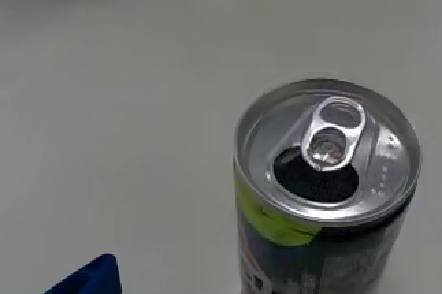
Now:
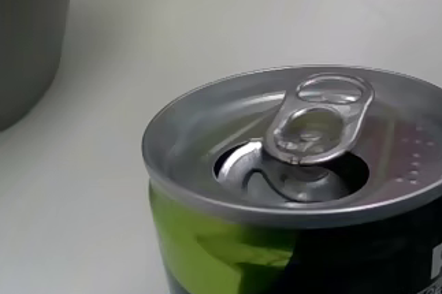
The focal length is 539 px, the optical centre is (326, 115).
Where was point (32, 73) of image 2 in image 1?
out of view
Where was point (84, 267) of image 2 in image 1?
[190, 34]
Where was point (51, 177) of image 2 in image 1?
out of view
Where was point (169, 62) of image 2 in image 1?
out of view
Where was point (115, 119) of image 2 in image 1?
out of view
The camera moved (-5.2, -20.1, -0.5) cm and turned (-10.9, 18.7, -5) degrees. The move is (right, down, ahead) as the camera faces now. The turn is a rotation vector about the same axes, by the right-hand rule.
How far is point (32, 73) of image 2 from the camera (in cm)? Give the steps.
Match in image 1: out of view, so can't triangulate
Depth by eye ≈ 28.8 cm
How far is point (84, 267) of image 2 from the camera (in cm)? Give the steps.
Match in image 1: (190, 34)
Lens distortion: small
Without the rotation = (190, 34) rotated by (10.9, -18.7, 5) degrees = (-22, -121)
Shift in y = -121 − 267 = -388 px
Pixels from centre = -121 − 115 = -236 px
Depth = (focal length × move down − pixels from centre × move ahead) / shift = (539 × (-20.1) − (-236) × (-0.5)) / (-388) = (-10833.9 − 118) / (-388) = -10951.9 / (-388) = 28.2 cm
